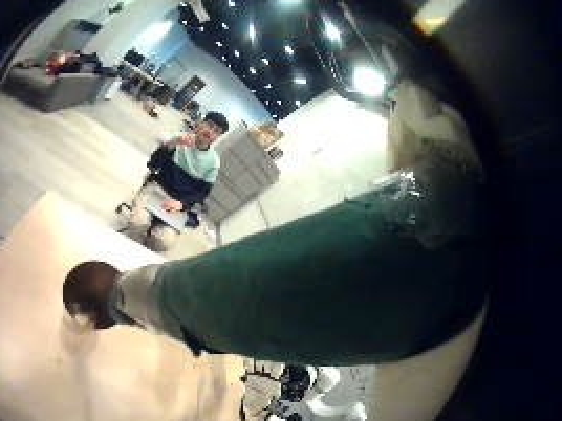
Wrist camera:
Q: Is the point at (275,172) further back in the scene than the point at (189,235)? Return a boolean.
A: true
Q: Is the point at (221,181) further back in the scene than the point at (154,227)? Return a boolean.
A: true
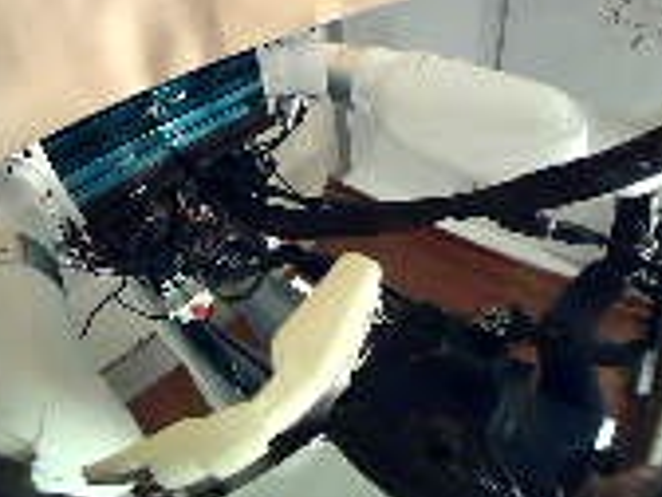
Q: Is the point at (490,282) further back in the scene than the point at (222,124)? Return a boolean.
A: true
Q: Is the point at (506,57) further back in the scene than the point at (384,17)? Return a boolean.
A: false
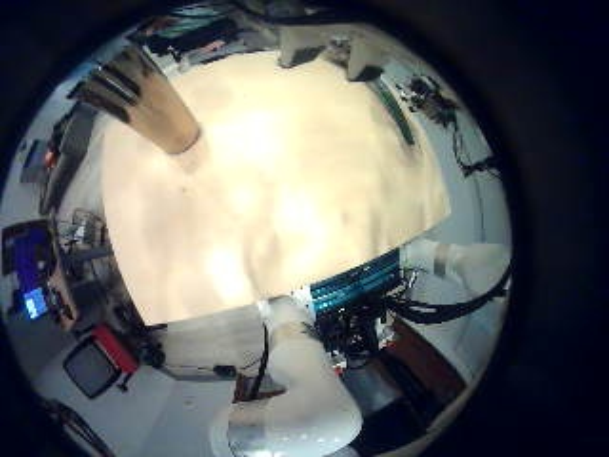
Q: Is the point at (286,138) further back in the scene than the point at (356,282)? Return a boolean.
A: false
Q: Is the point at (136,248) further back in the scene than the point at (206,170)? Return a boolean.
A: true
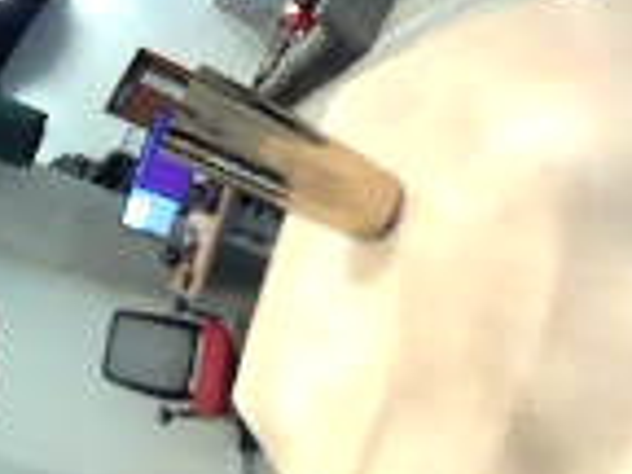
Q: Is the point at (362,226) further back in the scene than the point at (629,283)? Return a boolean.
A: true
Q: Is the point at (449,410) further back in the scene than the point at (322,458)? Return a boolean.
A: false
